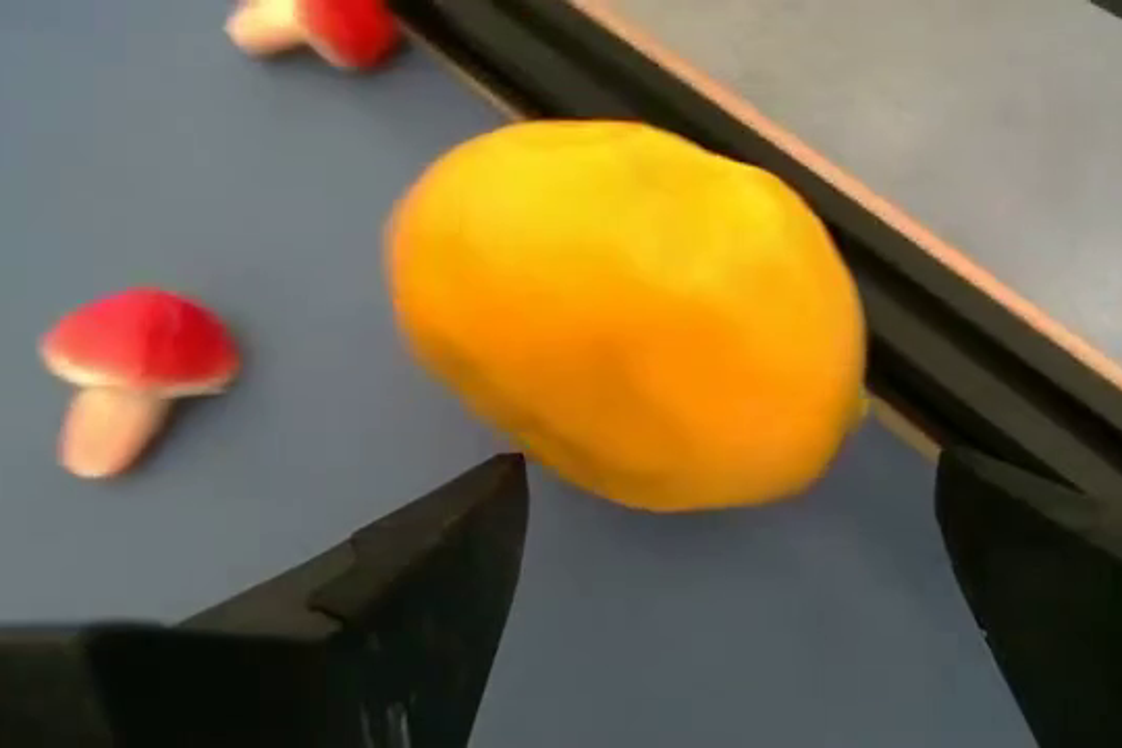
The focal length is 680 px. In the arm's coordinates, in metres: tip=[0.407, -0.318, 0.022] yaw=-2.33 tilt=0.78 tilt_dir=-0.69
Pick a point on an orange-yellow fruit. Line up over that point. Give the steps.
Orange-yellow fruit: at (626, 312)
Spot straight below the gripper: (722, 487)
Error right in the picture ≈ -0.012 m
Error up in the picture ≈ 0.012 m
Picture right, in the arm's axes = (cos(yaw), sin(yaw)) = (cos(-2.33), sin(-2.33)) = (-0.688, -0.725)
Picture up, in the arm's axes = (-sin(yaw), cos(yaw)) = (0.725, -0.688)
Move = error right × picture right + error up × picture up = -0.012 × (-0.688, -0.725) + 0.012 × (0.725, -0.688) = (0.017, 0.000) m
Goal = tip + move = (0.407, -0.318) + (0.017, 0.000) = (0.424, -0.318) m
Distance to move = √(0.017² + 0.000²) = 0.017 m
Lined up to begin with (within 0.02 m)? 0.017 < 0.02, so yes
